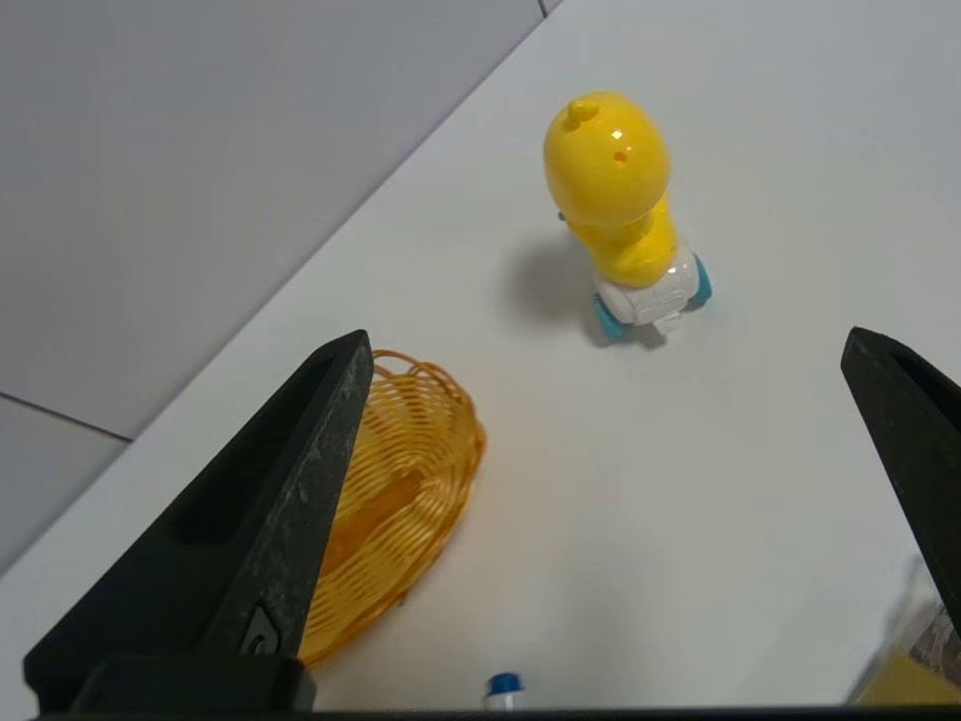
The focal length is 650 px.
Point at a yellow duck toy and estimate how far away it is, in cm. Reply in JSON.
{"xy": [604, 143], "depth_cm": 24.2}
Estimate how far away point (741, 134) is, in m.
0.375
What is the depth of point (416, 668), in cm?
29.7
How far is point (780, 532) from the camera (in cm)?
28.1
